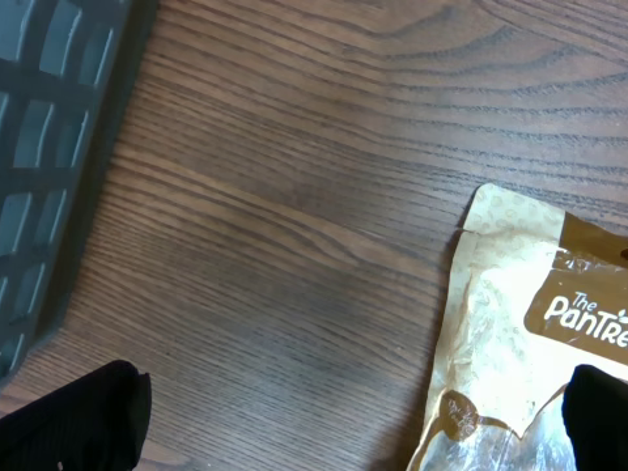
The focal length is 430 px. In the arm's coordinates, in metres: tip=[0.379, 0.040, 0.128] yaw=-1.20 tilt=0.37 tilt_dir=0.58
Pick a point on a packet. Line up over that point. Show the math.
Packet: at (572, 295)
Going straight down, the gripper lands at: (364, 276)
Gap right in the picture ≈ 0.100 m
Gap up in the picture ≈ -0.003 m
Picture right, in the arm's axes = (cos(yaw), sin(yaw)) = (cos(-1.20), sin(-1.20)) = (0.362, -0.932)
Picture up, in the arm's axes = (-sin(yaw), cos(yaw)) = (0.932, 0.362)
Move = gap right · picture right + gap up · picture up = 0.100 · (0.362, -0.932) + (-0.003) · (0.932, 0.362) = (0.033, -0.094) m
Target = tip + move = (0.379, 0.040) + (0.033, -0.094) = (0.412, -0.054) m
Length of the move = √(0.033² + (-0.094)²) = 0.100 m
Lined up already (within 0.02 m)? 0.100 ≥ 0.02, so no
